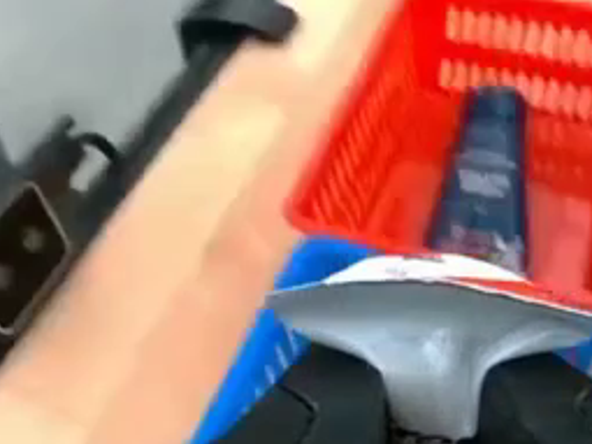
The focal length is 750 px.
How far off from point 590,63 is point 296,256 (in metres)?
0.173

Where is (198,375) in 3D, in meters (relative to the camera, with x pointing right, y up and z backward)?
(-0.034, -0.053, -0.267)

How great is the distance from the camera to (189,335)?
0.278 meters

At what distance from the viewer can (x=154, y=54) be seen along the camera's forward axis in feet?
5.601

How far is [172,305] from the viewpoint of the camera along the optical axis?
0.287 metres

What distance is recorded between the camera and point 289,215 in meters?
0.235

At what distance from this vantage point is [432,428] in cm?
8.2

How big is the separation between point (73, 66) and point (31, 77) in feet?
0.305

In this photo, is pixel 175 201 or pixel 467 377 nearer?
pixel 467 377

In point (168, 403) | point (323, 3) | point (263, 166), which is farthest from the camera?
point (323, 3)

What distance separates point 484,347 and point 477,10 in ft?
0.877

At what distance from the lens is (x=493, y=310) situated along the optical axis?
0.269 feet

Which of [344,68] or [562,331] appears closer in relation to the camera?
[562,331]

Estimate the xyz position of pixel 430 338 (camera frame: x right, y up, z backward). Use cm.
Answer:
(1.5, -1.3, -8.2)

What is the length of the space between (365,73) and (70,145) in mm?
121

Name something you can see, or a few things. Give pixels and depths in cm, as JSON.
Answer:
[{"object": "dark blue tube", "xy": [481, 170], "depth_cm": 28.5}]

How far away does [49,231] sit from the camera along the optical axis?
0.278 metres

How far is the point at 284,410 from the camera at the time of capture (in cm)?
7.0
